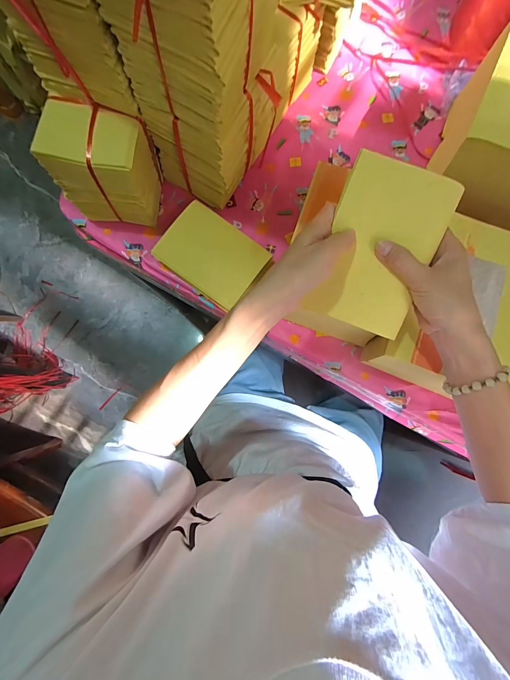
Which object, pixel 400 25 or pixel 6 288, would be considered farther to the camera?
pixel 6 288

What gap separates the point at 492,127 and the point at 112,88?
0.484 metres

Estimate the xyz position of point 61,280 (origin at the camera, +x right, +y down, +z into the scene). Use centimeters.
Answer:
(-81.6, -24.9, 122.4)

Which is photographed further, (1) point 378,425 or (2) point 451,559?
(1) point 378,425

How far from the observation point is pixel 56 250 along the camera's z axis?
4.107 feet

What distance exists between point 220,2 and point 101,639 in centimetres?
45.5

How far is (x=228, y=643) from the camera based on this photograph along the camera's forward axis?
0.519 ft

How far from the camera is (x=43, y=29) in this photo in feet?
0.975

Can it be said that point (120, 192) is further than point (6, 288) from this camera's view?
No

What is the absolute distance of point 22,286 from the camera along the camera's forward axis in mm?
1223

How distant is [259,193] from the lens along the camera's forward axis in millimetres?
513

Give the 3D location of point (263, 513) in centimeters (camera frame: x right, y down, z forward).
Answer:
(0.8, 14.7, 24.6)

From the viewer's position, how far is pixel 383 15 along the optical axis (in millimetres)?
568

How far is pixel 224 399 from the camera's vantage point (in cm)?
61.1

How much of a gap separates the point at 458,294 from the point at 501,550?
0.782ft

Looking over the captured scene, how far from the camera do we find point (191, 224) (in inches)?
18.14

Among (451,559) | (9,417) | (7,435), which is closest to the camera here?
(451,559)

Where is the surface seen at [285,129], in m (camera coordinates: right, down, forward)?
(0.056, -0.390, 0.537)

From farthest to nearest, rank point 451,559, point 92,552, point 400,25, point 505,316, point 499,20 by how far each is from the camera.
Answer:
point 400,25 → point 499,20 → point 505,316 → point 451,559 → point 92,552

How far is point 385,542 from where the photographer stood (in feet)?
0.769

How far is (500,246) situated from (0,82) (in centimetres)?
188.6

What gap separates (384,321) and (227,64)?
303 millimetres

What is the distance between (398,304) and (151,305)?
3.663ft
